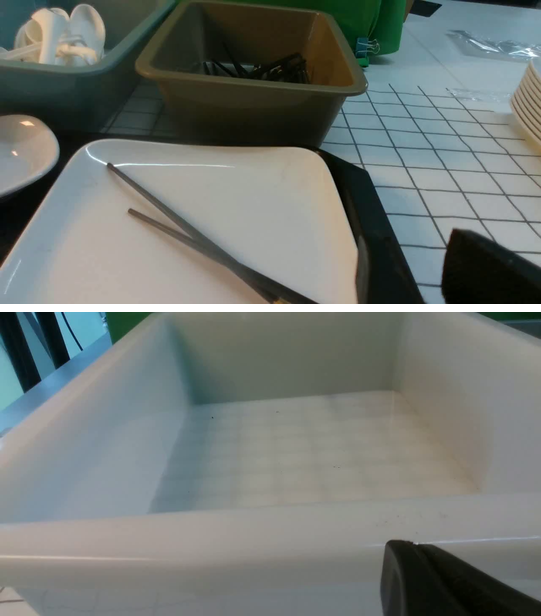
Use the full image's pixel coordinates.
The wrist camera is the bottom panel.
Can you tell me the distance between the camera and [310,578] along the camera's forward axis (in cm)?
13.7

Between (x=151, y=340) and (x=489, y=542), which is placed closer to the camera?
(x=489, y=542)

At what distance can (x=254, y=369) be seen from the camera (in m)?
0.584

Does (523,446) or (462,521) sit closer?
(462,521)

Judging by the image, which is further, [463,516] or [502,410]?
[502,410]

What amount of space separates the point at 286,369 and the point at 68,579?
0.494 meters

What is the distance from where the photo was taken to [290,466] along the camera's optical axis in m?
0.426

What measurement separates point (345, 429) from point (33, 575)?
0.405 m

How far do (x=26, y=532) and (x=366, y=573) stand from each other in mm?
129

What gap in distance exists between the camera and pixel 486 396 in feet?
1.194

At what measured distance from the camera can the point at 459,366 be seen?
16.36 inches

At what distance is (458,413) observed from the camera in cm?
41.5

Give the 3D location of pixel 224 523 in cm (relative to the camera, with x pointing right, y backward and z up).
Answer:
(-1.8, -14.6, -2.1)

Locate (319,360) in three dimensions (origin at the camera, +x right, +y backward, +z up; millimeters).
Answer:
(71, -582, 164)

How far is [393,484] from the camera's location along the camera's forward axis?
387 mm

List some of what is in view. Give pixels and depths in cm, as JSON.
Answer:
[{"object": "white tub", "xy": [212, 548], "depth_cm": 13.7}]

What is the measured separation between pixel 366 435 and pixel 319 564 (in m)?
0.365

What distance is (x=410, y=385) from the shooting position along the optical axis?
1.784 feet
